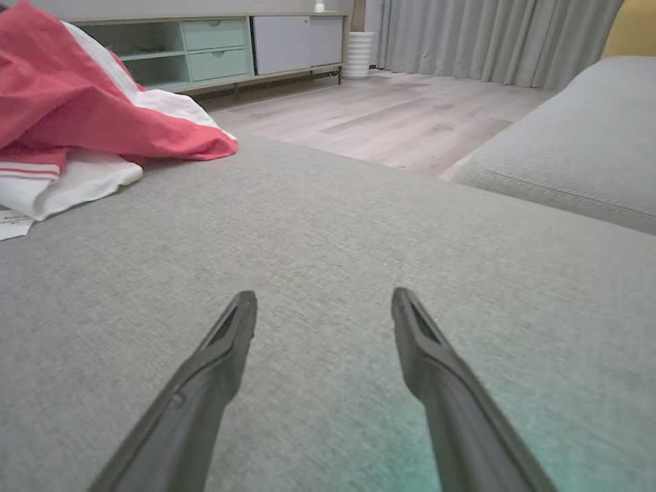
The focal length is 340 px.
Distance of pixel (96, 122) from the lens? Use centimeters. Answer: 25.3 centimeters from the camera.
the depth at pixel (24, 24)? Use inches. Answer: Around 10.2 inches.
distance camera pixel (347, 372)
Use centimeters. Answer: Close to 12.0 centimeters.
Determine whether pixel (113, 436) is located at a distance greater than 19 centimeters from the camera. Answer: no
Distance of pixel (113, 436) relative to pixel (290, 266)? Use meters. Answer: They're about 0.102 meters apart.
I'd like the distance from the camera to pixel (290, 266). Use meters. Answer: It's about 0.174 meters away.
